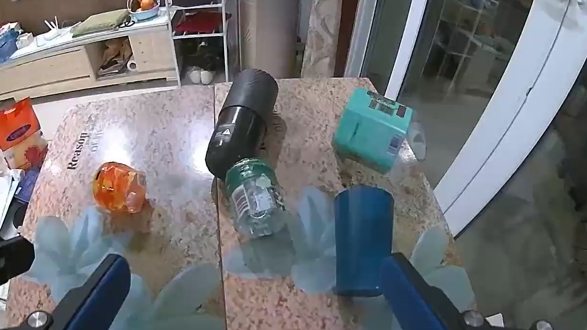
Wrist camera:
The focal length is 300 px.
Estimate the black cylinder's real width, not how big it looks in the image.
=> 0.068 m
